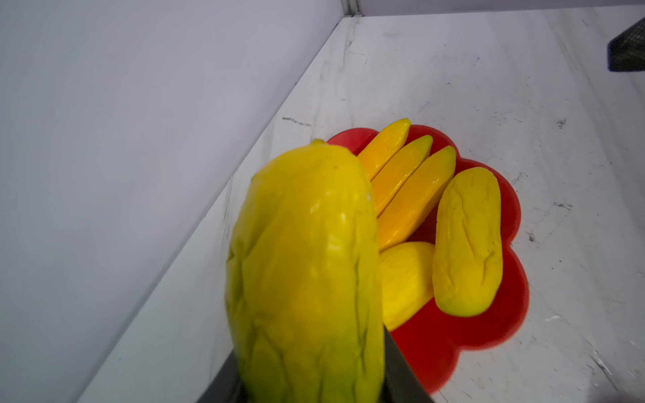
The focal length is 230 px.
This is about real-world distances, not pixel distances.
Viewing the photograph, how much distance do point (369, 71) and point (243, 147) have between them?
0.878 feet

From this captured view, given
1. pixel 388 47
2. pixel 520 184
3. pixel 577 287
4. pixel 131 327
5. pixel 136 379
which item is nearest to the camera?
pixel 577 287

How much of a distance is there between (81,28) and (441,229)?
0.403 metres

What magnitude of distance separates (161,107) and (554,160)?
485mm

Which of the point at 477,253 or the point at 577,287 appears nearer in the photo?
the point at 477,253

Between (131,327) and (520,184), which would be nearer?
(520,184)

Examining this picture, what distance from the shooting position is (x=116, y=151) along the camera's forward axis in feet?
0.963

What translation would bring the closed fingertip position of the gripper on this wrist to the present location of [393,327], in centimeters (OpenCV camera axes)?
(6.5, 5.1, 9.8)

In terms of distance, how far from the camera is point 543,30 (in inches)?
12.36

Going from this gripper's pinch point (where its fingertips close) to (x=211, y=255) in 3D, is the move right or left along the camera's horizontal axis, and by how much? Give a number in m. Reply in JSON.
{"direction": "left", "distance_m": 0.164}

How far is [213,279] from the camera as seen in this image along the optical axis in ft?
1.086

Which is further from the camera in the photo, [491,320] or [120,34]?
[120,34]

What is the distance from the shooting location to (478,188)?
18.2 centimetres

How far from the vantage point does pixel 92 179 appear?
28.4 cm

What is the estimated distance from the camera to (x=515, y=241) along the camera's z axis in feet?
0.736

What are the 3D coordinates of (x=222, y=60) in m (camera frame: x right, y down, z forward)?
(-0.152, -0.207, 0.362)

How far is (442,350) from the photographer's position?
174 mm

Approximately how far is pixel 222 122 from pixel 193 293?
0.262 m

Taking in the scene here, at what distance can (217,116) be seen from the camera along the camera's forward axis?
0.382 meters

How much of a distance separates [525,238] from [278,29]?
18.80 inches

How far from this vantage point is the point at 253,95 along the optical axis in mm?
424

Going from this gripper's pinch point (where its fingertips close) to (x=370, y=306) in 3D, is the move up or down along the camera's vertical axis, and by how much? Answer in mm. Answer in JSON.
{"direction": "up", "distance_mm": 24}

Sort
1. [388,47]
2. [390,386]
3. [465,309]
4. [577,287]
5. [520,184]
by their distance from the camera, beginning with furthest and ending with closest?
[388,47] > [520,184] > [577,287] > [465,309] > [390,386]

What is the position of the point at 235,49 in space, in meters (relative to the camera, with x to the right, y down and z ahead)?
(-0.134, -0.230, 0.373)

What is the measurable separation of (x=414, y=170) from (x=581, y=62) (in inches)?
10.24

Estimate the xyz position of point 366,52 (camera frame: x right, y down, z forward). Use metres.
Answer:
(0.093, -0.259, 0.427)

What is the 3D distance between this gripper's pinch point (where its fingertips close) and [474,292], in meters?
0.121
